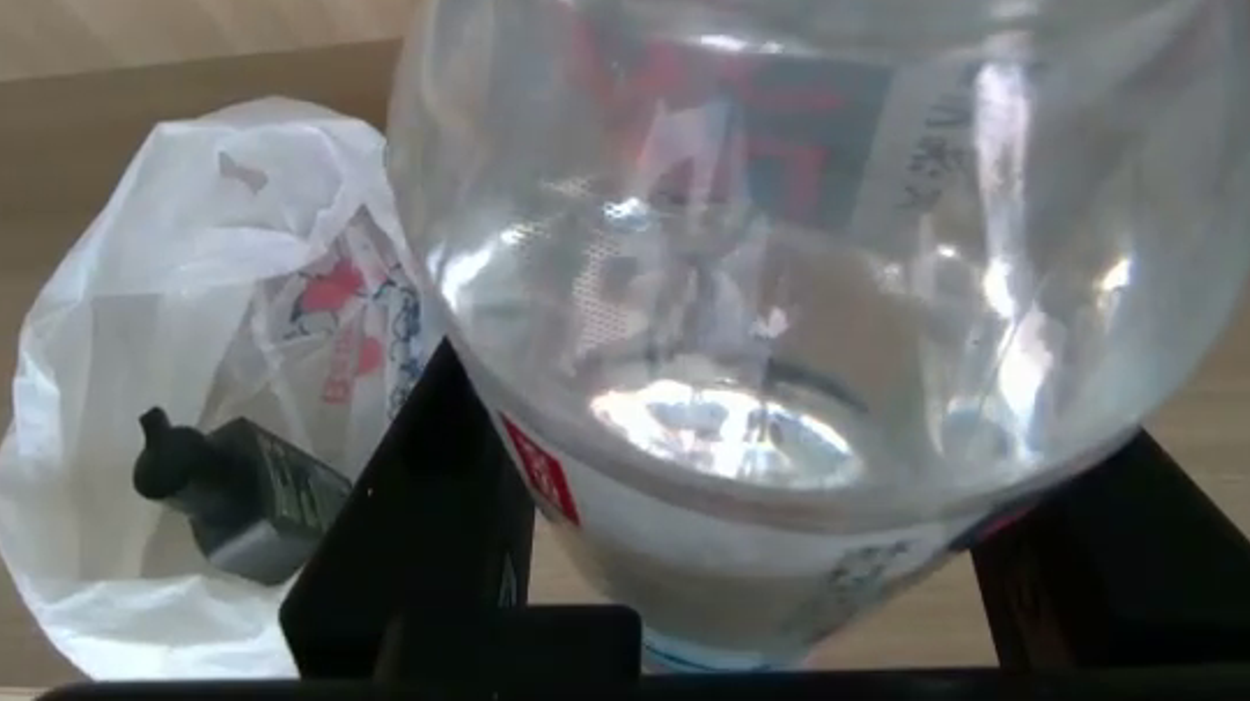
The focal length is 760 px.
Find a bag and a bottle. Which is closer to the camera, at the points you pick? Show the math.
Bag: at (225, 308), depth ≈ 46.9 cm
Bottle: at (260, 496), depth ≈ 32.8 cm
Depths: 32.8 < 46.9
Answer: bottle
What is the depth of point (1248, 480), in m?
0.365
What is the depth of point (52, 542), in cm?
38.7
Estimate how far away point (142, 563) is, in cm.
40.9
